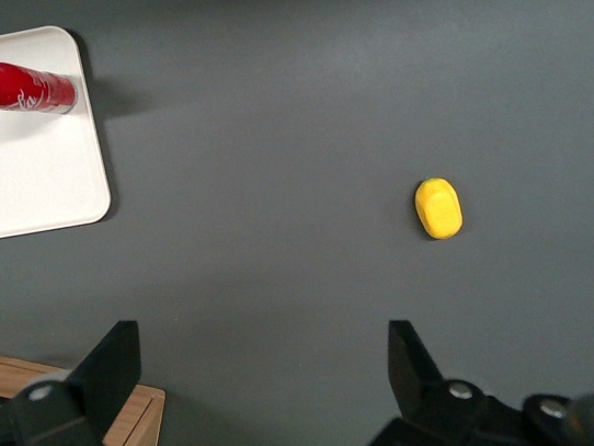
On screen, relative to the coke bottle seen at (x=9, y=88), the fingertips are lower.
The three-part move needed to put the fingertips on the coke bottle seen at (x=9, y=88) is 0.29 m left, 0.12 m up and 0.31 m forward.
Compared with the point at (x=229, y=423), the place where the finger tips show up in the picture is higher.
